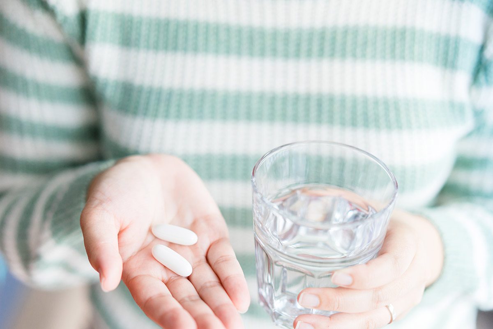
Which is farther out, the white pill at (174, 234) or the point at (452, 243)? -> point at (452, 243)
What's the camera depth reading for the point at (228, 193), in mm? Digits only. -> 444
How far from the camera would you say the point at (220, 257) is, in mm? Digits only. -> 336
I want to know how far the point at (249, 71) is from the camera. (in mm) Digits only. -> 437
Could you work out the distance between the point at (249, 71) and the white pill at (174, 234), in mm? Digits only. -> 137
